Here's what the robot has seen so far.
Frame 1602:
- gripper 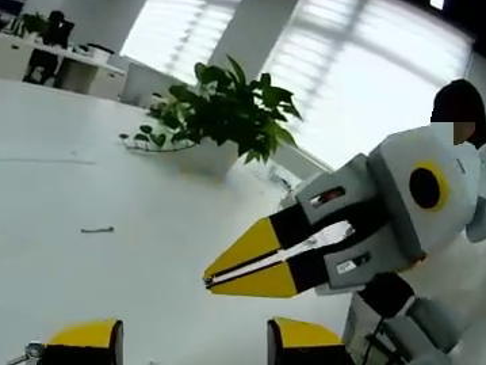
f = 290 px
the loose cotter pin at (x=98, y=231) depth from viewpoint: 0.4 meters
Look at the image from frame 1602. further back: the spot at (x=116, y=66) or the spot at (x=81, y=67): the spot at (x=116, y=66)
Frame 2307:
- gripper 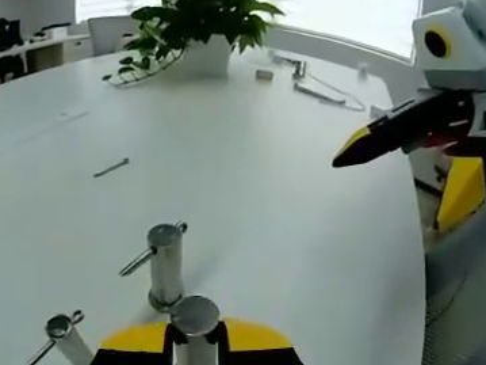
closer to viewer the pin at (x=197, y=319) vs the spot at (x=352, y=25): the pin at (x=197, y=319)
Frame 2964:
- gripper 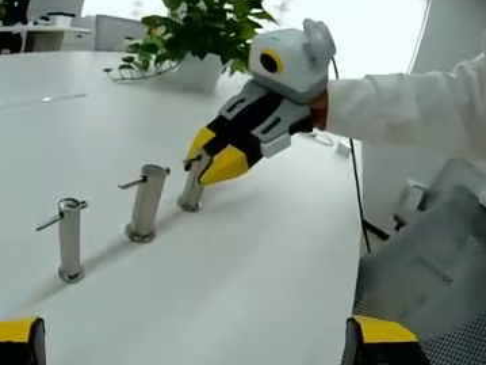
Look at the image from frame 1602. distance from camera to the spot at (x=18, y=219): 0.3 meters
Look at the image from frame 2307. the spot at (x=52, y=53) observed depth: 2.4 meters
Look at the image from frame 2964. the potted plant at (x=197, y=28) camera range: 0.8 meters
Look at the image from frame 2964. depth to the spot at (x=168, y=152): 0.4 meters
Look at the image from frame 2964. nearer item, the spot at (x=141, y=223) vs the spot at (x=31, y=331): the spot at (x=31, y=331)
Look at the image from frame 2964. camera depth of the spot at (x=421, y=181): 2.1 meters
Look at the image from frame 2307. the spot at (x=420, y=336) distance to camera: 0.2 meters
